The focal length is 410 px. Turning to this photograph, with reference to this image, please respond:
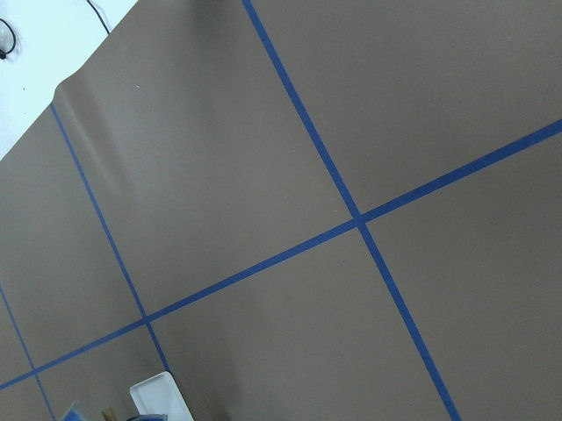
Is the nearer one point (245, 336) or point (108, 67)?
point (245, 336)

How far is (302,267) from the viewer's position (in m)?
0.496

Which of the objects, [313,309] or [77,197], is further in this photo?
[77,197]

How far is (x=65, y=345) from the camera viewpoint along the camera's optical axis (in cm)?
78.4

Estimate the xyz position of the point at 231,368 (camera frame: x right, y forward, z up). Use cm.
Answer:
(-7.2, 57.9, -22.8)

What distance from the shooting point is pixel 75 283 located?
73.6 cm

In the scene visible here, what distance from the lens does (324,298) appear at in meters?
0.488

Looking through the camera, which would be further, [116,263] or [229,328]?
[116,263]

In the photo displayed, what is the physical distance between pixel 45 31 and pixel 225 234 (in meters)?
0.644

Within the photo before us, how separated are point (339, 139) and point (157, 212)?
0.305 metres

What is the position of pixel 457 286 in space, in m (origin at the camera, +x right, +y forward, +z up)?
(0.177, 0.410, -0.078)

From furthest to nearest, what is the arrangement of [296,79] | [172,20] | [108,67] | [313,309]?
[108,67]
[172,20]
[313,309]
[296,79]

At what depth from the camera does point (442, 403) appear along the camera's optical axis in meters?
0.435

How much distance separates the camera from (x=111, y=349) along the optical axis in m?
0.711

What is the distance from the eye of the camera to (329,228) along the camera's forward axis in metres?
0.470

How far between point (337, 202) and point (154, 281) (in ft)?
1.100

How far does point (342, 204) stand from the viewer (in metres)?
0.458

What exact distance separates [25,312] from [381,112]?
32.45 inches

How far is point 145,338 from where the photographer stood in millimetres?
662

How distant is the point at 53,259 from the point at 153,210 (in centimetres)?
29.5

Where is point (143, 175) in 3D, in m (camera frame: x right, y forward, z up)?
(-0.207, 0.607, 0.050)

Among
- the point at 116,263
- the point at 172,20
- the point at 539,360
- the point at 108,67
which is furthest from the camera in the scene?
the point at 116,263

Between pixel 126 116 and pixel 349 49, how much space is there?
352mm
